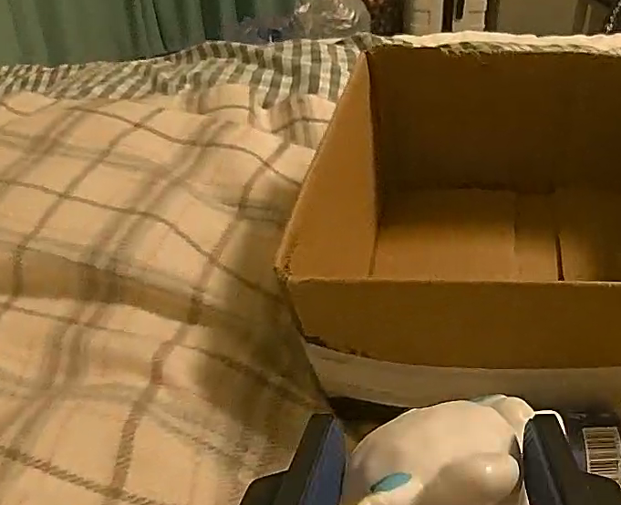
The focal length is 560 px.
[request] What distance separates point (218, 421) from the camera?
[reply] The camera is 22.4 cm from point (218, 421).
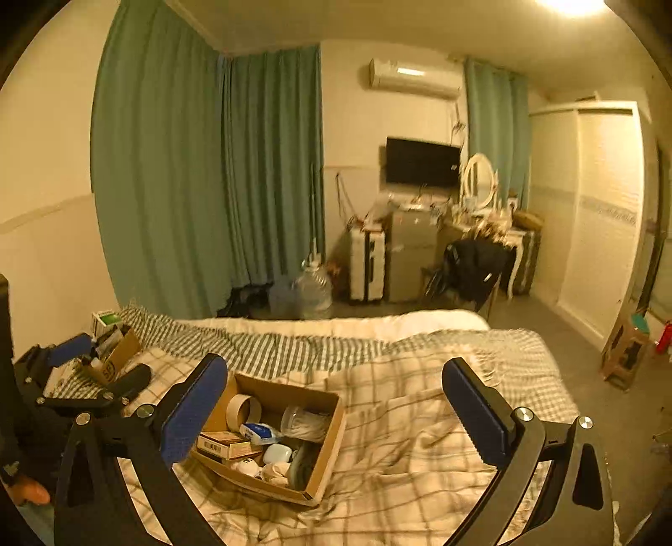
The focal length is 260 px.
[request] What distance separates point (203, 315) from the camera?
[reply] The camera is 175.8 cm from point (203, 315).
